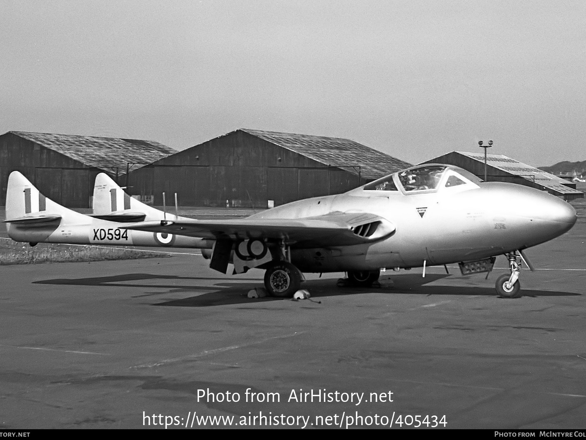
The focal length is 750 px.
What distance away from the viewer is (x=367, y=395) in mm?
7862

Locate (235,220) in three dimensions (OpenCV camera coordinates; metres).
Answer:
(-1.21, 0.01, 15.68)

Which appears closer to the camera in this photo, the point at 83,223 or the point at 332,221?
the point at 332,221

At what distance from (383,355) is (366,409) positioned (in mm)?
2731

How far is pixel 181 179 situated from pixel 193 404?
6943 centimetres

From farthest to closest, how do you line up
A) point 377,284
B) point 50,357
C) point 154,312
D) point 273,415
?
point 377,284
point 154,312
point 50,357
point 273,415

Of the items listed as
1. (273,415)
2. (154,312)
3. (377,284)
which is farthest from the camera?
(377,284)

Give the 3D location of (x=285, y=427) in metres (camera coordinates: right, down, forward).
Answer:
(-0.07, 1.89, 6.80)

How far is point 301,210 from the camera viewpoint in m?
17.7

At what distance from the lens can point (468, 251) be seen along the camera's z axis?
51.0 feet

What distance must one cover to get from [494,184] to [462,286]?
3412mm

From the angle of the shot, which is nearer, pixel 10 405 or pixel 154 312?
pixel 10 405

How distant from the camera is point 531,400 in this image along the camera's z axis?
758cm

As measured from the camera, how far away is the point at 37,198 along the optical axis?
2005 centimetres

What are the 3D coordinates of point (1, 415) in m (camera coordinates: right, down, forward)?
(-2.81, 1.88, 7.18)

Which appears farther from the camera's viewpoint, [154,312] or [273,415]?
[154,312]

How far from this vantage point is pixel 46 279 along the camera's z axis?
1992 cm

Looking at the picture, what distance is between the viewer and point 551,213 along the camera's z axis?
48.2 ft

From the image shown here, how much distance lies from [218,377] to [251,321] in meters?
4.28

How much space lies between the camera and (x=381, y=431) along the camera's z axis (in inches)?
264

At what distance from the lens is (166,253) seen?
2853cm

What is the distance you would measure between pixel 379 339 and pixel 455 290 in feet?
21.6

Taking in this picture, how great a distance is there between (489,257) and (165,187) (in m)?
62.8
